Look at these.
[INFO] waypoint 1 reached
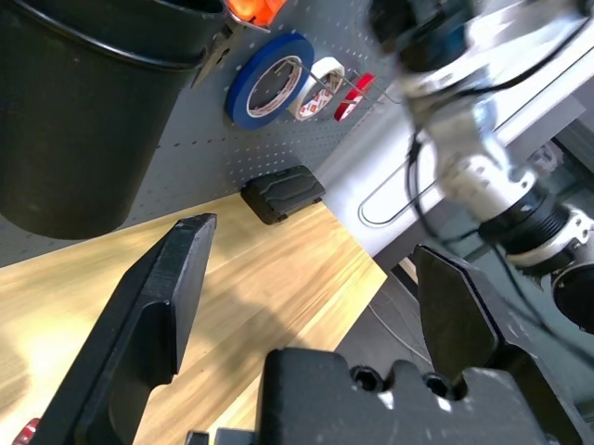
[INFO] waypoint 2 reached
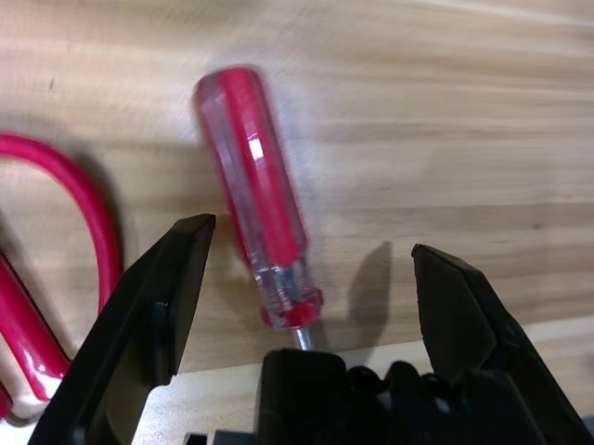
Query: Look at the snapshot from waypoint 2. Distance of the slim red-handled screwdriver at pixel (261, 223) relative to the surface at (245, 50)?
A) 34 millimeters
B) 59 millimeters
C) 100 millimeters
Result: B
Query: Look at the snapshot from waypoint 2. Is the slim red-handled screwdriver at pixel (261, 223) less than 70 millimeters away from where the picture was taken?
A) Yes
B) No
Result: B
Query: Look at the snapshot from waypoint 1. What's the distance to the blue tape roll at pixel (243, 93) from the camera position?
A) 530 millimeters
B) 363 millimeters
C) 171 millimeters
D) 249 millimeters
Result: B
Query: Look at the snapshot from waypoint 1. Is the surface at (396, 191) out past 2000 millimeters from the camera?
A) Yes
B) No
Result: B
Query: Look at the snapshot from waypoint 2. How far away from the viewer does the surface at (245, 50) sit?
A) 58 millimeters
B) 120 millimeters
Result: B
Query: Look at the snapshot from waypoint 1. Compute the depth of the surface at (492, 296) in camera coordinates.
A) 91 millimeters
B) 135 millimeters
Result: A
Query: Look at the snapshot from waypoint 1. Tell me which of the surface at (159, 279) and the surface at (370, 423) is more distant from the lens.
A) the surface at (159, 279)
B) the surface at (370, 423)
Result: A
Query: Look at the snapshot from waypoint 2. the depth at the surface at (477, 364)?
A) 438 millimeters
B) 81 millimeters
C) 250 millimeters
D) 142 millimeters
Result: B
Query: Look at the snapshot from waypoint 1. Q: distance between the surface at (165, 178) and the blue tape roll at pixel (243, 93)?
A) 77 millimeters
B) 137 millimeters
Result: B
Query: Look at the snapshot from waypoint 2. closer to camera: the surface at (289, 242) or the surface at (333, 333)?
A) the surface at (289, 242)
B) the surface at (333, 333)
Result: A
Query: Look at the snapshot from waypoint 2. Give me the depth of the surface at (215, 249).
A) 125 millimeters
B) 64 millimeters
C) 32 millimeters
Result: A
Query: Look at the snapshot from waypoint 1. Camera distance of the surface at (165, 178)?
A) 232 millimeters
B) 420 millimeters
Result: B
